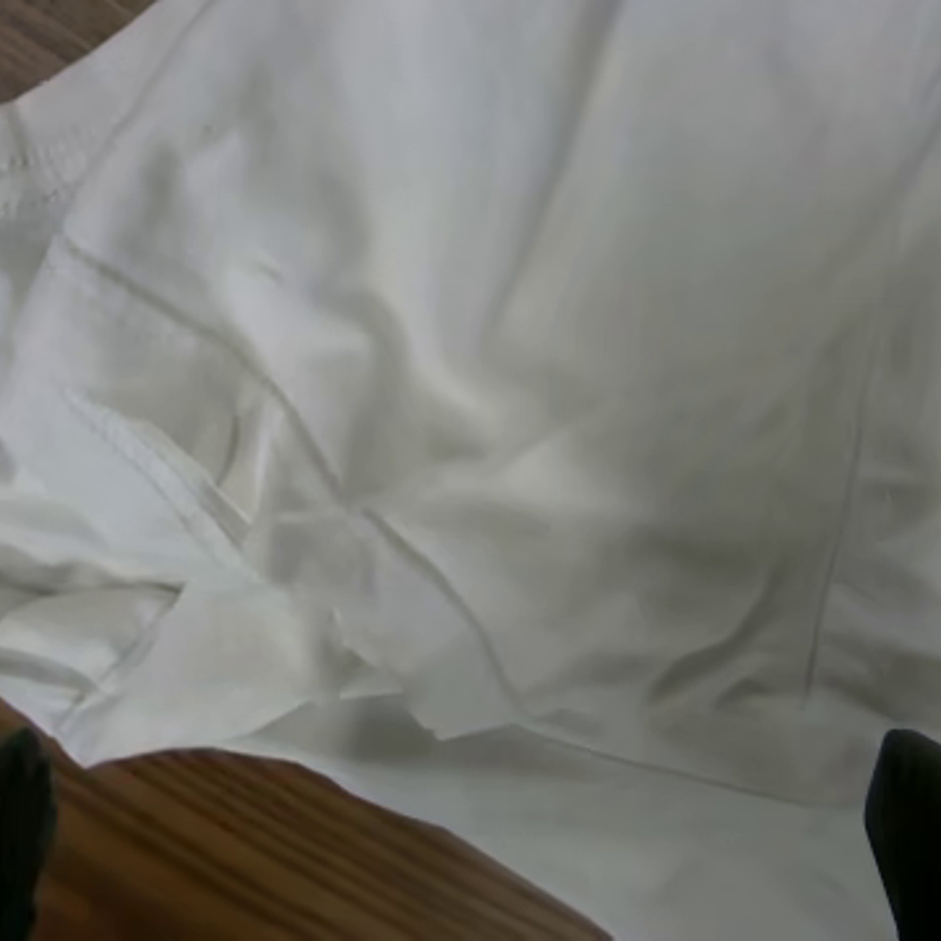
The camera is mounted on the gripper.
Q1. tool tip to the white fabric at (584, 393), distance please
[meters]
A1. The fingertips are 0.099 m from the white fabric at (584, 393).

